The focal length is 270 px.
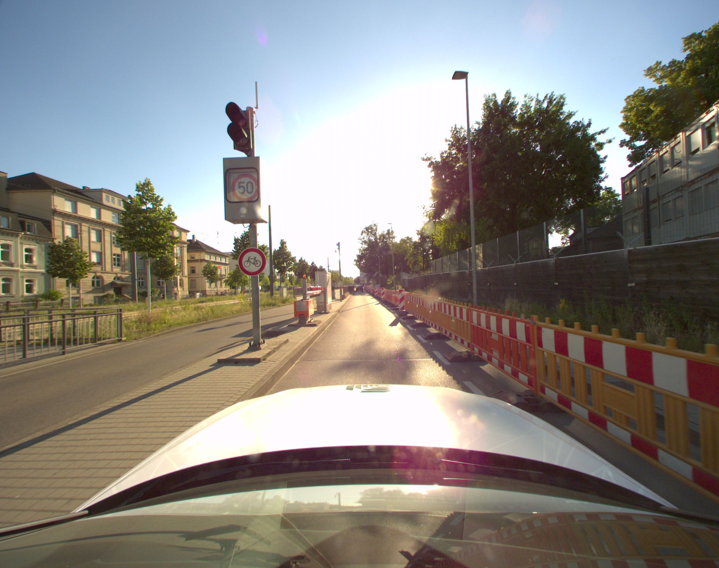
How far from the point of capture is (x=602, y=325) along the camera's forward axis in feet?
21.5

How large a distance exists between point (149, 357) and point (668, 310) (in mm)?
11160

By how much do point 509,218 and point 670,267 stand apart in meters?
21.8

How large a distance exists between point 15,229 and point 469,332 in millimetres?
51672

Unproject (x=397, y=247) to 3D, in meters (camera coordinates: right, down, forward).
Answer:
(9.65, -10.17, 79.98)

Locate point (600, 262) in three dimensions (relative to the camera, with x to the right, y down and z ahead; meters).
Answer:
(6.43, -0.53, 7.32)

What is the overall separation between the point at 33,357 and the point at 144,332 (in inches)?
132

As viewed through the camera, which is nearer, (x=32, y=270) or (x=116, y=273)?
(x=32, y=270)

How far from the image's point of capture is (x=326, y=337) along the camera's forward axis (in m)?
7.98

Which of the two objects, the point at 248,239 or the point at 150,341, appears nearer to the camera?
the point at 150,341

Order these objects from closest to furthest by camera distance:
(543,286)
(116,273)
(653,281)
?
(653,281)
(543,286)
(116,273)

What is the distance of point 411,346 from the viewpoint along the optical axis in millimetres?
6817

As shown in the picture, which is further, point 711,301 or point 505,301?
point 505,301

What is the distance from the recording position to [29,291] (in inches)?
1454

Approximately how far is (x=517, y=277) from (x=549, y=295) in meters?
2.04

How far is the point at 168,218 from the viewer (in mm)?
11386

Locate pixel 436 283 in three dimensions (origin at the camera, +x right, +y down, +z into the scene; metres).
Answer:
(6.20, 0.13, 23.17)

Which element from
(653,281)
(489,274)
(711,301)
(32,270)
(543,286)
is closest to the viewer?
(711,301)

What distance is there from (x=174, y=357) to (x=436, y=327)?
6747 mm

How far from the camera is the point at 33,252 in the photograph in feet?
115

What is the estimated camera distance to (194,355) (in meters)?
6.20

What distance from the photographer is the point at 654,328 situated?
17.7 feet

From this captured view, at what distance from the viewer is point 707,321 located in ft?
16.4
